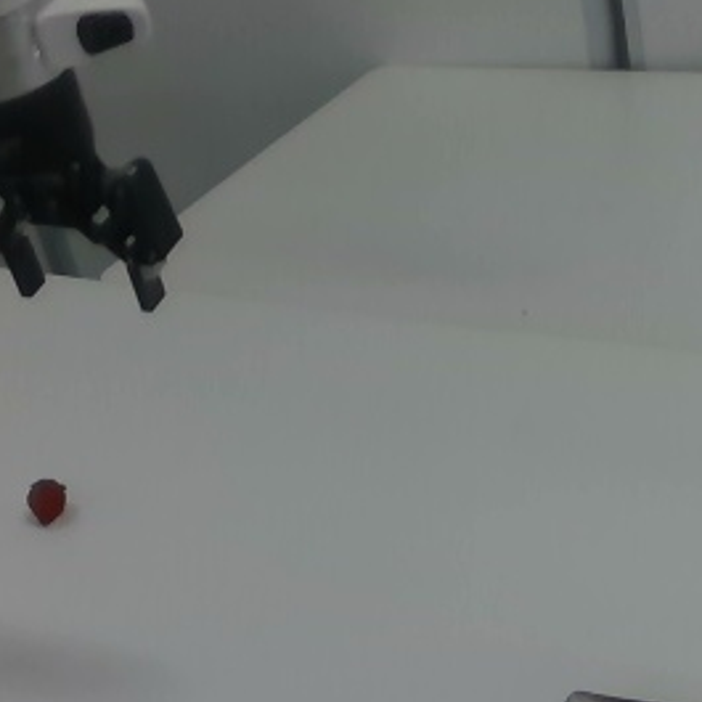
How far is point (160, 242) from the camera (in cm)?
99.3
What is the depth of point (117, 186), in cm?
96.5
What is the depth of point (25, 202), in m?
0.994
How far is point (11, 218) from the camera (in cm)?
101.0
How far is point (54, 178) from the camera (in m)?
0.981
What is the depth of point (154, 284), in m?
1.025
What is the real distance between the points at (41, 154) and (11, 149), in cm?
1.7
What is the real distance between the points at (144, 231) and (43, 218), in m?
0.073
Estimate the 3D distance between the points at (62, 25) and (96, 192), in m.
0.110
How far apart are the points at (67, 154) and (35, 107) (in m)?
0.038
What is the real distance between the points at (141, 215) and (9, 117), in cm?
9.7
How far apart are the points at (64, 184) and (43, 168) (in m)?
0.029
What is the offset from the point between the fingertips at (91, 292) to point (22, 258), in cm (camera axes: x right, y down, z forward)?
-4.4, -2.2, -0.3
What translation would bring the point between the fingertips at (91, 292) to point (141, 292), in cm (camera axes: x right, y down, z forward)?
4.0, 0.3, -3.4
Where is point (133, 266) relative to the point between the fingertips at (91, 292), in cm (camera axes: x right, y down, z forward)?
3.8, -1.3, -4.7
